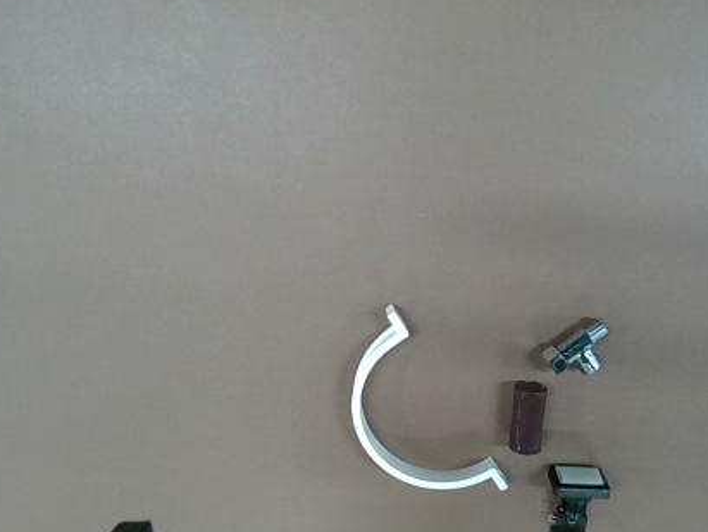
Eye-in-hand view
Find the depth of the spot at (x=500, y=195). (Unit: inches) 22.3 in
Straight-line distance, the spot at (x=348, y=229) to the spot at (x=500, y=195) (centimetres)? 13.2 cm
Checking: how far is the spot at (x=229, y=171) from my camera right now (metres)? 0.574 m
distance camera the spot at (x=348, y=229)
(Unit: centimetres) 57.8 cm
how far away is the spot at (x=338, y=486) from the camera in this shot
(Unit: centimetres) 62.3 cm
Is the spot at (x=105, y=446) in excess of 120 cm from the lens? no
